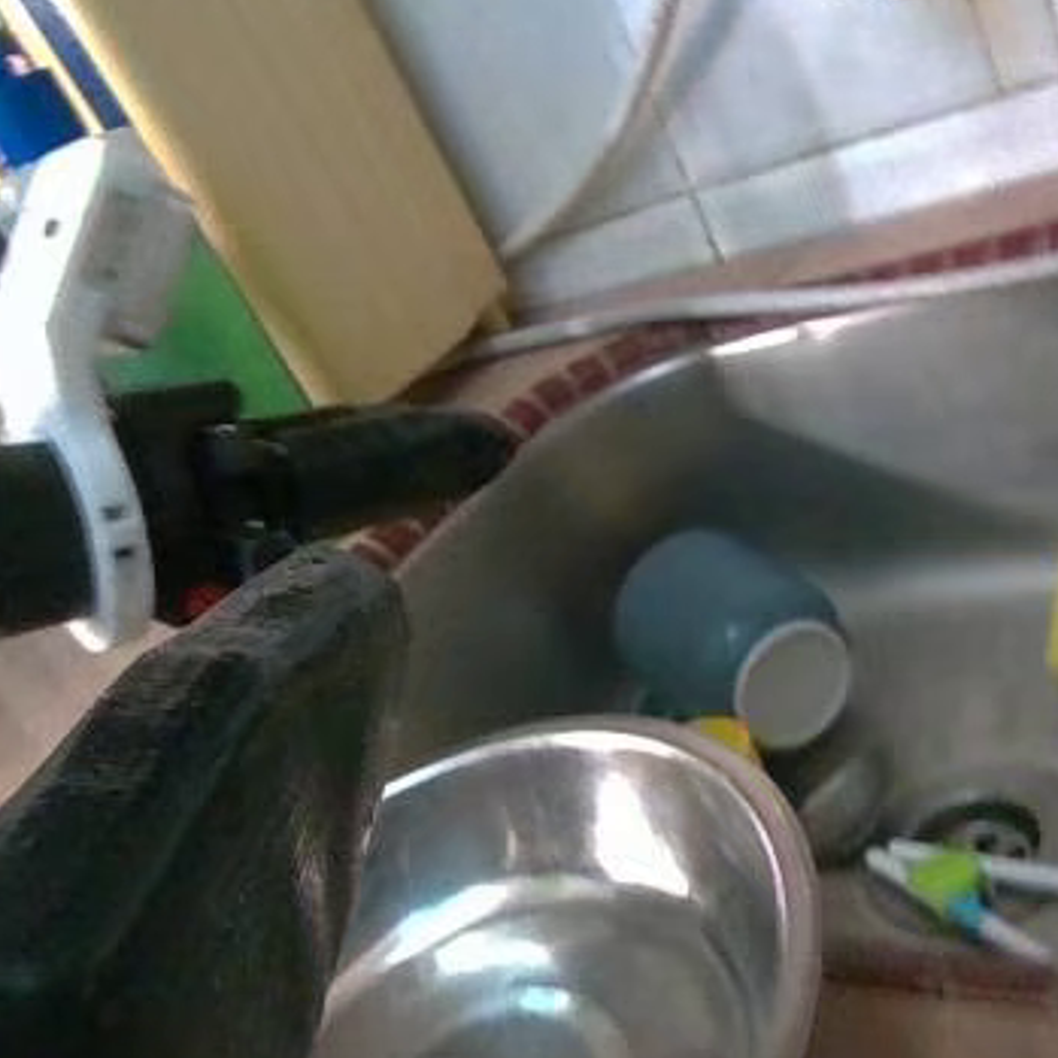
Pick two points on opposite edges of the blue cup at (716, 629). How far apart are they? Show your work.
Actual span ≈ 11.3 cm
Endpoints: (619, 591), (850, 683)
Span in the image = √((850 - 619)² + (683 - 591)²) = 249 px
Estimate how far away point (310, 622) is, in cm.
8.5
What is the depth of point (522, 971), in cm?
23.6
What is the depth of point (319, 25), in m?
0.57
